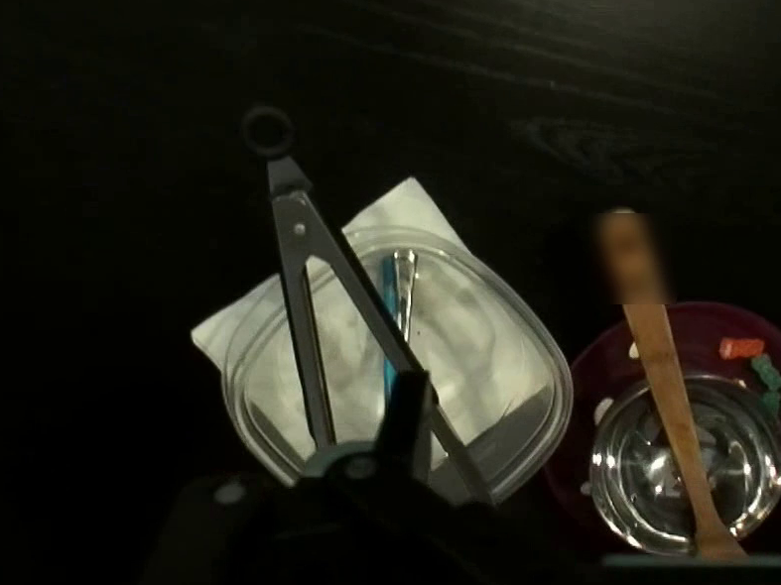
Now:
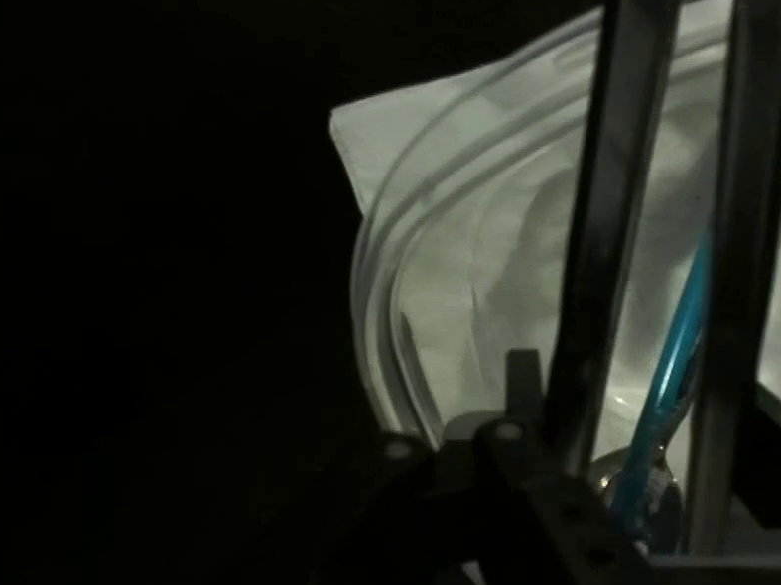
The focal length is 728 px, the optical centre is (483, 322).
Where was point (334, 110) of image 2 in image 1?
[192, 331]
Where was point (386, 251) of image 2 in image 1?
[236, 385]
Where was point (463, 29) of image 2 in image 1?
[238, 273]
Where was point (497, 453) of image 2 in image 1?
on the gripper
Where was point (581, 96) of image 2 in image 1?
[279, 308]
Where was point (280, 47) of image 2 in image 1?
[150, 312]
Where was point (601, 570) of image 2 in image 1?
on the gripper
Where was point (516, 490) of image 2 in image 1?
on the gripper
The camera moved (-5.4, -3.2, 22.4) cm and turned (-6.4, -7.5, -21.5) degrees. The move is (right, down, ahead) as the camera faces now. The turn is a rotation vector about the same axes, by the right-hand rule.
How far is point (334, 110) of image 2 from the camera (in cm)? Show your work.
In image 1: (192, 331)
Lens distortion: small
Corrected for the turn = (192, 331) rotated by (6.4, 7.5, 21.5) degrees = (324, 165)
Shift in y = 165 - 110 = 55 px
Pixels from centre = 165 - 322 = -157 px
Depth = (focal length * move down - pixels from centre * move ahead) / shift = (728 * (-3.2) - (-157) * 22.4) / 55 = (-2329.6 - (-3516.8)) / 55 = 1187.2 / 55 = 21.6 cm
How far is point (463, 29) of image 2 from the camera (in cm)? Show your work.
In image 1: (238, 273)
Lens distortion: small
Corrected for the turn = (238, 273) rotated by (6.4, 7.5, 21.5) degrees = (383, 127)
Shift in y = 127 - 29 = 98 px
Pixels from centre = 127 - 322 = -195 px
Depth = (focal length * move down - pixels from centre * move ahead) / shift = (728 * (-3.2) - (-195) * 22.4) / 98 = (-2329.6 - (-4368)) / 98 = 2038.4 / 98 = 20.8 cm
